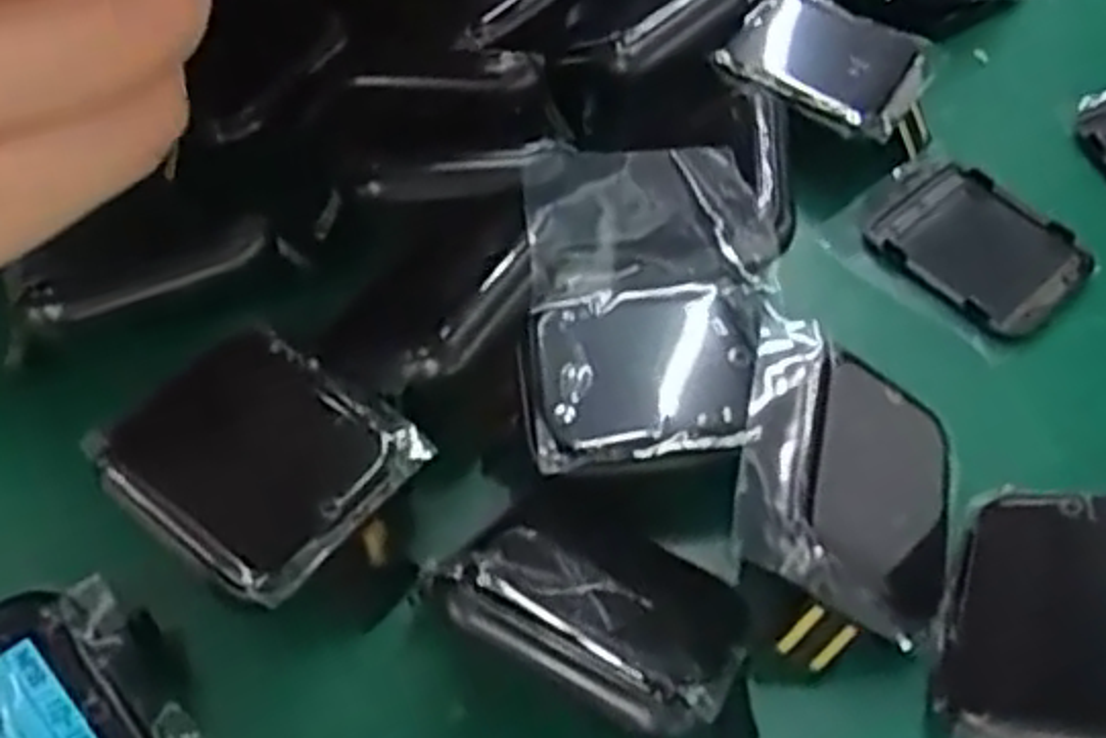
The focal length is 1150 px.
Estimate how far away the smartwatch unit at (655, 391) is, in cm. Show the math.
Opposite edges: (524, 379), (754, 379)
True size ≈ 3.8 cm
Size in the image = 754 - 524 = 230 px
Depth = focal length × true size / size in the image = 1150 × 3.8 / 230 = 19.0 cm
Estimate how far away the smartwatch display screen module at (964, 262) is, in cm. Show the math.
Opposite edges: (885, 181), (1062, 309)
True size ≈ 4.4 cm
Size in the image = √((1062 - 885)² + (309 - 181)²) = 218 px
Depth = focal length × true size / size in the image = 1150 × 4.4 / 218 = 23.2 cm
